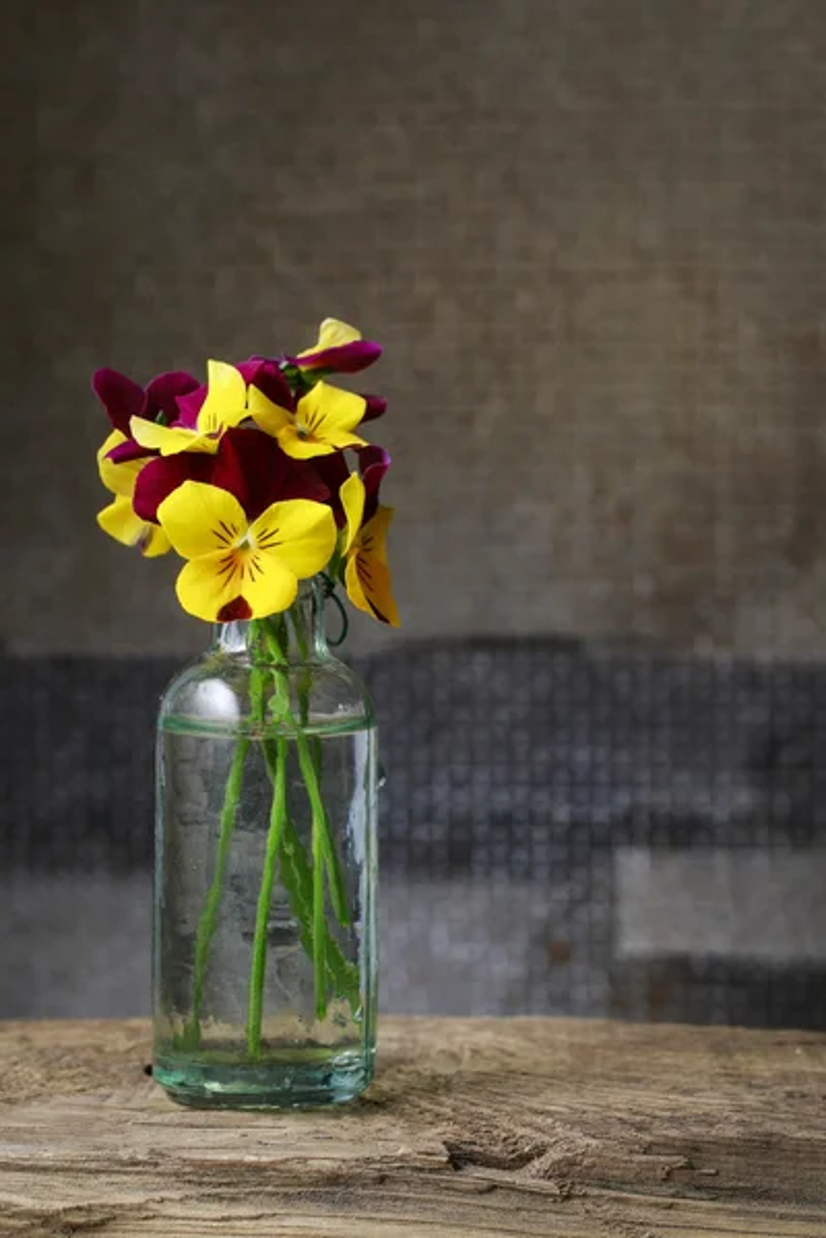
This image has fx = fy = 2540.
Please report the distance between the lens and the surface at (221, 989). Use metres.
about 0.566 m
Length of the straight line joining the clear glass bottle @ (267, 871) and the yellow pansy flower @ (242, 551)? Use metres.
about 0.072 m
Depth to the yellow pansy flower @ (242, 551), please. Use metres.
about 0.555 m
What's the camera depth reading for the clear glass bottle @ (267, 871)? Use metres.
about 0.566 m
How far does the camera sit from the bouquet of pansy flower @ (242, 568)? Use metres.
about 0.554 m
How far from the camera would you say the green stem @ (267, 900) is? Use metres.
about 0.565 m
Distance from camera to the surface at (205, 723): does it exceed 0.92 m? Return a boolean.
false
